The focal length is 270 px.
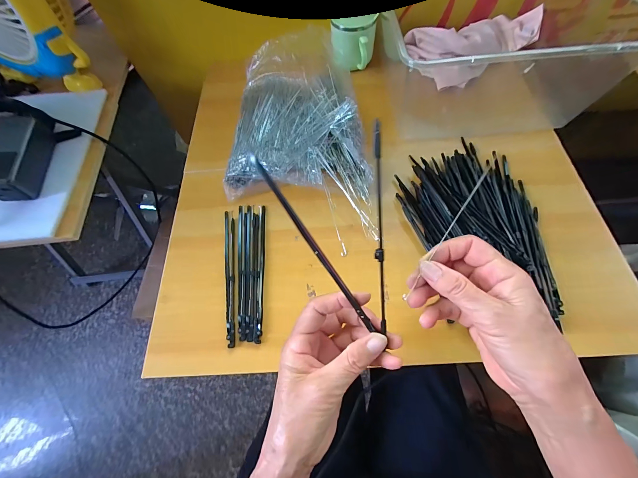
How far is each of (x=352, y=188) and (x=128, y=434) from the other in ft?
2.96

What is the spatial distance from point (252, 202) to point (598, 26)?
748mm

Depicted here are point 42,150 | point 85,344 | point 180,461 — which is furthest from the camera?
point 85,344

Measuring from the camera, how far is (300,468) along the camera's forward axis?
0.20 metres

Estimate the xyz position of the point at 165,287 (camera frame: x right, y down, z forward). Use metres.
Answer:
(-0.203, 0.064, 0.362)

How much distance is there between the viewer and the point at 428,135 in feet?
1.42

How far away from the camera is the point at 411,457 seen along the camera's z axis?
0.38m

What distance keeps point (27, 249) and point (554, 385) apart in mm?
1395

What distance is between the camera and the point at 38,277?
0.97 meters

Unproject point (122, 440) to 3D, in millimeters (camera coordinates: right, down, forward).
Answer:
(-530, 542, 735)

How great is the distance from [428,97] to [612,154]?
909mm

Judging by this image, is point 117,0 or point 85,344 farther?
point 85,344

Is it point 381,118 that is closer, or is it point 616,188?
point 381,118

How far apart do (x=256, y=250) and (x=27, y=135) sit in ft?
1.34

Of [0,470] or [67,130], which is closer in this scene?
[67,130]

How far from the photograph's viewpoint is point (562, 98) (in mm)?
416

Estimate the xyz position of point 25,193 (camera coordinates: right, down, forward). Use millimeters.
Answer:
(-439, -68, 408)

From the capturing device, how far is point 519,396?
197mm

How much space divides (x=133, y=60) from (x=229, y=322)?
22.67 inches

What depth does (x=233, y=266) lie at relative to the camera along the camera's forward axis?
0.37m

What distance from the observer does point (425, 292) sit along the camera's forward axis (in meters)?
0.23

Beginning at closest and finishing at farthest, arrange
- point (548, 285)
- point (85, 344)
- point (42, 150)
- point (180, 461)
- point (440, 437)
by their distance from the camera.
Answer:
point (548, 285) → point (440, 437) → point (42, 150) → point (180, 461) → point (85, 344)

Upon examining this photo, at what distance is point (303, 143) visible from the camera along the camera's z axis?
0.40 metres
